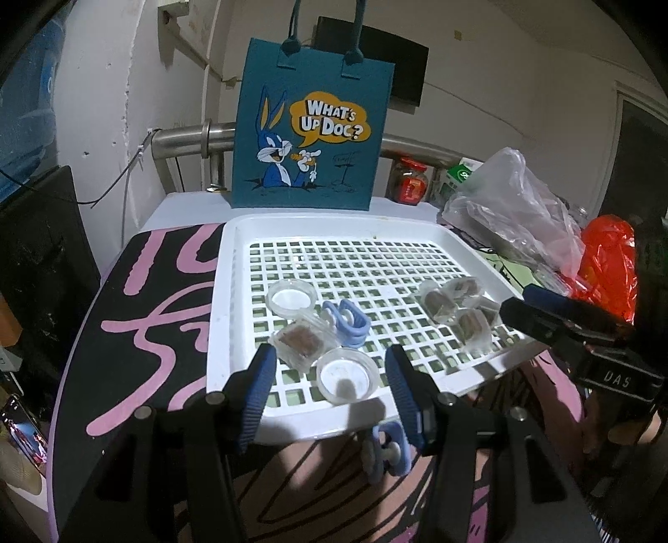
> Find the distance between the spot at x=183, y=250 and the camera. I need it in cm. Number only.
27.6
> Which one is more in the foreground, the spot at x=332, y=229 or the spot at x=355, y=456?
spot at x=355, y=456
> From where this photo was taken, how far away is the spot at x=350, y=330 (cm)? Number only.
17.9
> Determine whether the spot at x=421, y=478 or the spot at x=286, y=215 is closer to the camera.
spot at x=421, y=478
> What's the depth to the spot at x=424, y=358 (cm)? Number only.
19.0
